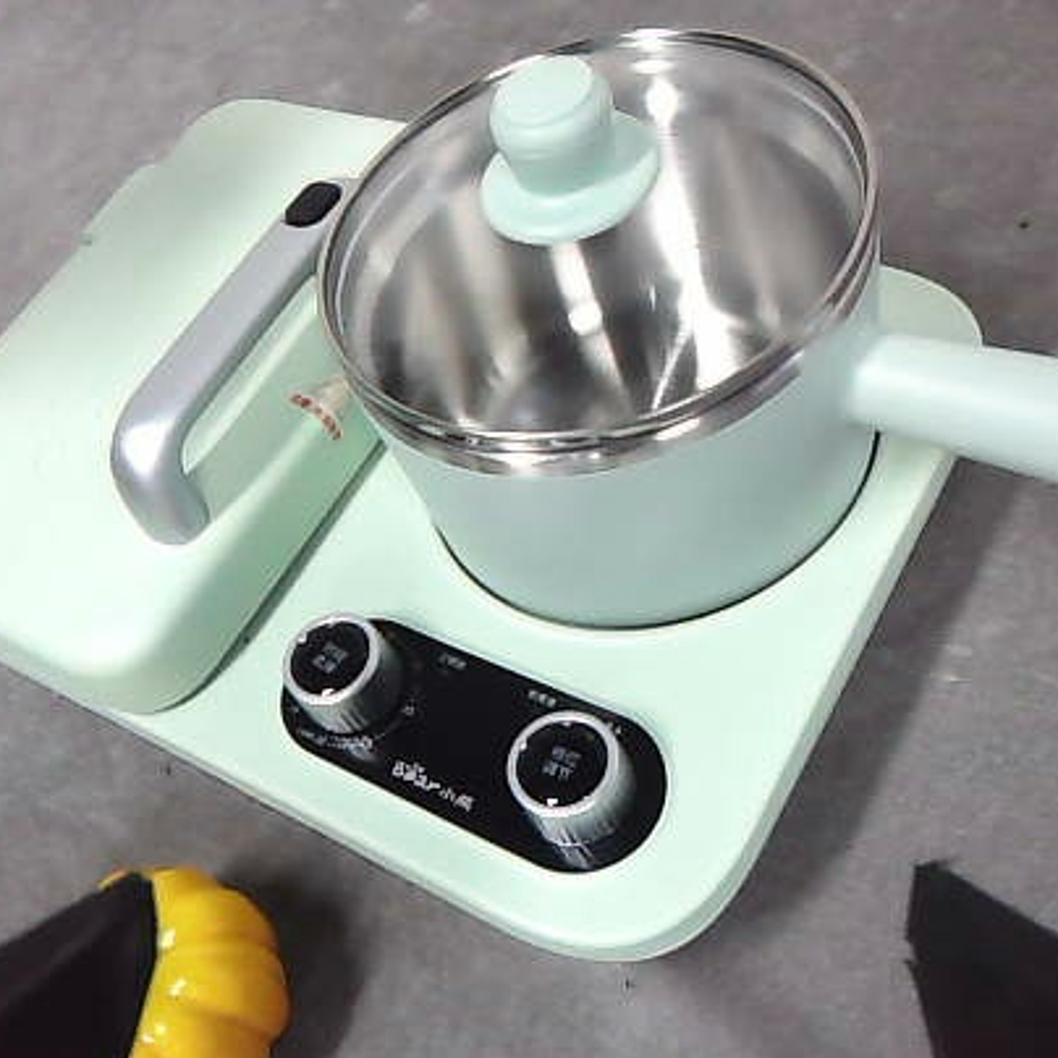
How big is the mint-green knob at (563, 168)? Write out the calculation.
True size: about 4.4 cm
Opposite edges: (495, 97), (614, 222)
Size in the image = sqrt((614 - 495)^2 + (222 - 97)^2) = 173 px
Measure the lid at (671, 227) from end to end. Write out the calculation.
True size: about 15.6 cm
Opposite edges: (336, 339), (873, 160)
Size in the image = sqrt((873 - 336)^2 + (339 - 160)^2) = 566 px
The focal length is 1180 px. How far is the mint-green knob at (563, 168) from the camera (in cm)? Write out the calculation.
Depth = focal length * true size / size in the image = 1180 * 4.4 / 173 = 30.0 cm
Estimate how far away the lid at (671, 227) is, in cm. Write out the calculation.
Depth = focal length * true size / size in the image = 1180 * 15.6 / 566 = 32.5 cm
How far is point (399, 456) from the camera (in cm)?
34.4
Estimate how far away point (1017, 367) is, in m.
0.297
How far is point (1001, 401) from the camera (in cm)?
29.8
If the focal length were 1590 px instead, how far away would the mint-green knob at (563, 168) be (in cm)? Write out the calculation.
Depth = focal length * true size / size in the image = 1590 * 4.4 / 173 = 40.4 cm
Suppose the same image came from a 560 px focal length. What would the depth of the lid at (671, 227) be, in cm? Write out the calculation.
Depth = focal length * true size / size in the image = 560 * 15.6 / 566 = 15.4 cm
